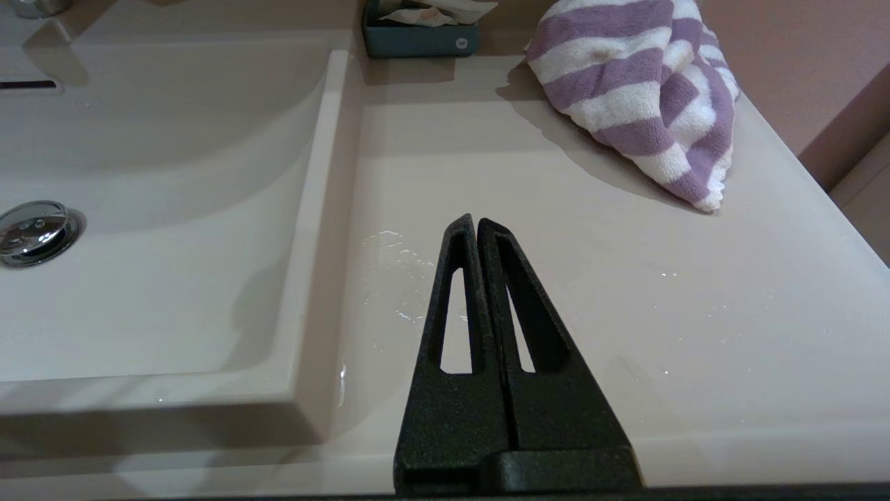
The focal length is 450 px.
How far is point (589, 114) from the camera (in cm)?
35.4
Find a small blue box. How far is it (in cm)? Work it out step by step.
Location: (406, 40)
Edges: (363, 28), (478, 28)
Apparent size = 478 - 363 = 115 px
Physical size: about 11.0 cm
Distance = focal length * physical size / apparent size = 450 * 11.0 / 115 = 43.0 cm
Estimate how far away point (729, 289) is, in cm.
28.8
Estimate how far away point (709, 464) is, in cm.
22.3
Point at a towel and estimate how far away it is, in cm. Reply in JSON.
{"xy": [622, 54], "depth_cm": 33.0}
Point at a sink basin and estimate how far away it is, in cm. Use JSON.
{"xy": [230, 103], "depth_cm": 39.2}
